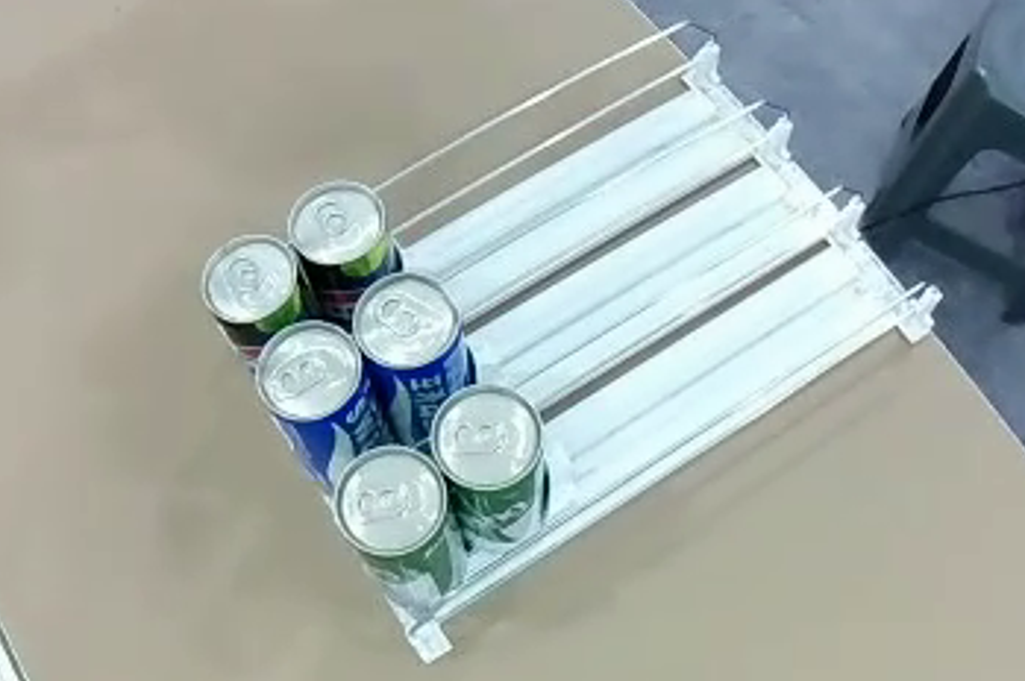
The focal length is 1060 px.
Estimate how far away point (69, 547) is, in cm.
62.3
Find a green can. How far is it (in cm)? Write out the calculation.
Position in the image: (489, 432)
Opposite edges: (441, 471), (543, 459)
Size in pixels = √((543 − 441)² + (471 − 459)²) = 103 px
True size ≈ 4.7 cm
Distance = focal length × true size / size in pixels = 1060 × 4.7 / 103 = 48.4 cm
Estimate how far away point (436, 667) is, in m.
0.591
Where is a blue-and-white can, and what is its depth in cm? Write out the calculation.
Position in the image: (409, 333)
Opposite edges: (378, 372), (462, 339)
Size in pixels = √((462 − 378)² + (372 − 339)²) = 90 px
True size ≈ 4.3 cm
Distance = focal length × true size / size in pixels = 1060 × 4.3 / 90 = 50.6 cm
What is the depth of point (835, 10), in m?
1.805
